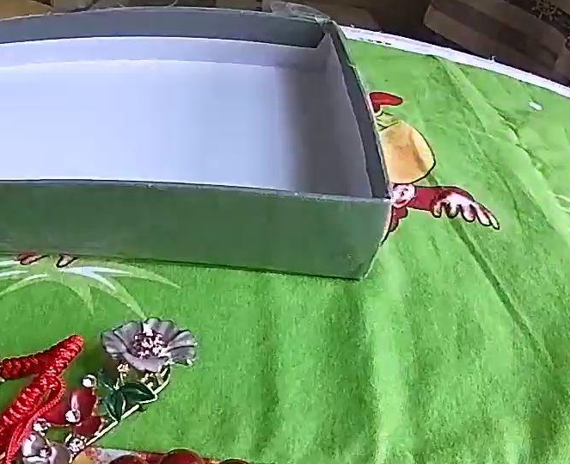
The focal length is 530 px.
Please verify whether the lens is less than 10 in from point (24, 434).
Yes
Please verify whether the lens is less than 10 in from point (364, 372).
Yes
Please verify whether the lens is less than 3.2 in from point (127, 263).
No
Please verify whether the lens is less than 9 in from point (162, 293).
Yes
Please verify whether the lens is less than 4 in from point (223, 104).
No
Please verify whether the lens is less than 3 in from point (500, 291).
No
